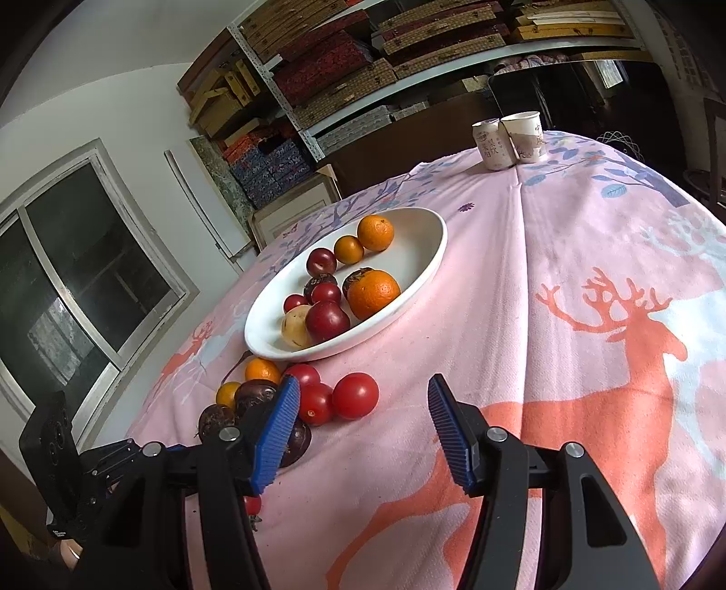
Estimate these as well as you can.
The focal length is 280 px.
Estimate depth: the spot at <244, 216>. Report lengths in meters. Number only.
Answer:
1.619
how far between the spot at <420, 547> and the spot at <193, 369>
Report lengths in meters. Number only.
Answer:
0.436
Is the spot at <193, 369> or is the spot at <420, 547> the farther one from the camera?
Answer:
spot at <193, 369>
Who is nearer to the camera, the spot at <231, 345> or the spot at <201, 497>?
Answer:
spot at <201, 497>
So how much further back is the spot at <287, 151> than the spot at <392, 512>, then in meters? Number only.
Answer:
1.249
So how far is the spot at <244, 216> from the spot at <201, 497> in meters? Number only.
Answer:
1.856
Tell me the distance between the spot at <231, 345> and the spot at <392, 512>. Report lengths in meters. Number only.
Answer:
0.350
